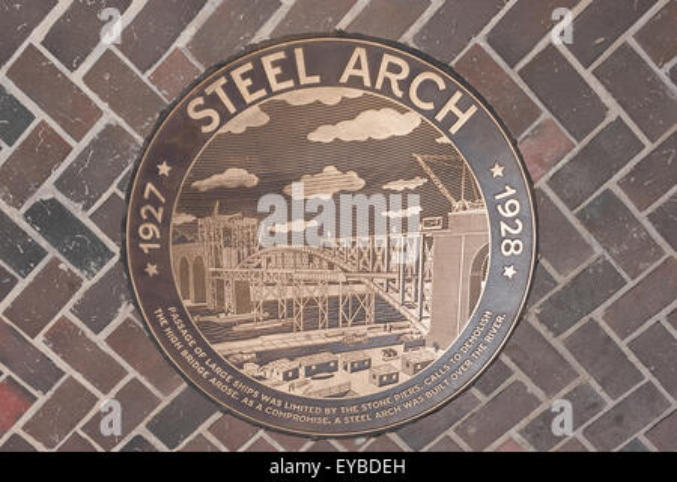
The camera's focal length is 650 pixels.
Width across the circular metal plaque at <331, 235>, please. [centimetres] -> 82.0cm
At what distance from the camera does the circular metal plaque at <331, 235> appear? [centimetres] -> 133.7cm
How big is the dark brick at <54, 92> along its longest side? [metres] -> 0.193m
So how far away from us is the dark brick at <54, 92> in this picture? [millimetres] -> 1246mm
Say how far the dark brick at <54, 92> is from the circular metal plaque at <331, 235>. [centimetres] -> 60.7cm
